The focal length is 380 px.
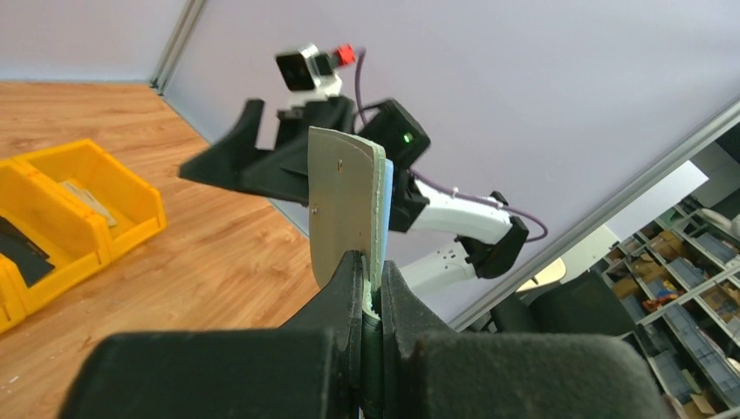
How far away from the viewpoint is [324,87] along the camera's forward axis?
37.9cm

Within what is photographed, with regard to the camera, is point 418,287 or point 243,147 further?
point 418,287

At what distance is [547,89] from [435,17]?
27.6 cm

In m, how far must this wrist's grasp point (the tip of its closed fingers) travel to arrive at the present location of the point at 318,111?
0.237

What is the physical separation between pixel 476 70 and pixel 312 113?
1.831 ft

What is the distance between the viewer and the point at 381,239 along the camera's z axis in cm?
12.6

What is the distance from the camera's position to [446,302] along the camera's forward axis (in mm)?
981

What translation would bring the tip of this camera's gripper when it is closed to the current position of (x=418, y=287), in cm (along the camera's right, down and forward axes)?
(7.2, 10.8, 49.5)

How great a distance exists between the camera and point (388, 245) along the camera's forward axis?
0.992 metres

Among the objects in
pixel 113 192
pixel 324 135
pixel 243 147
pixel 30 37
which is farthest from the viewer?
pixel 30 37

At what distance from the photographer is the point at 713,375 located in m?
3.715

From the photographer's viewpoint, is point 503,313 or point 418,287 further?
point 503,313

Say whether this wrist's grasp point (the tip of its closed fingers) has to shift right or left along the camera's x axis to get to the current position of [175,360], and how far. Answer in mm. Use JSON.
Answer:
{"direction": "left", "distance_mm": 17}

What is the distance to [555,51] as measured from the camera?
0.743 metres

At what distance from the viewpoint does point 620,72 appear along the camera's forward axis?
72.0 cm

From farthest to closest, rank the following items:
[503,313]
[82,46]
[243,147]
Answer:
[503,313] > [82,46] > [243,147]

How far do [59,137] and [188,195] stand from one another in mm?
232

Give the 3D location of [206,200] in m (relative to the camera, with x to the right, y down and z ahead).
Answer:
(-0.364, -0.028, 0.802)

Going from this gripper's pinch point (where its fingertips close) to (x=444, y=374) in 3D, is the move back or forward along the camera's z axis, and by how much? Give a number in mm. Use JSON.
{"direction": "back", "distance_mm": 116}

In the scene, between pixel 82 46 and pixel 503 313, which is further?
pixel 503 313

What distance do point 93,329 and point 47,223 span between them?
16.3cm

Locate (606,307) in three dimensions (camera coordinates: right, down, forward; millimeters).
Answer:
(1493, 612, 2430)

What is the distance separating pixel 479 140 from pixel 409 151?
1.537 ft

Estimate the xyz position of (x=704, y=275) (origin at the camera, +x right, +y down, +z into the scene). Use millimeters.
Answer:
(4042, 761, 4588)

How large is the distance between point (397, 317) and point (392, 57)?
839 mm

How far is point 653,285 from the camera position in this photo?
204.46 inches

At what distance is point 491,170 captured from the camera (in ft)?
2.785
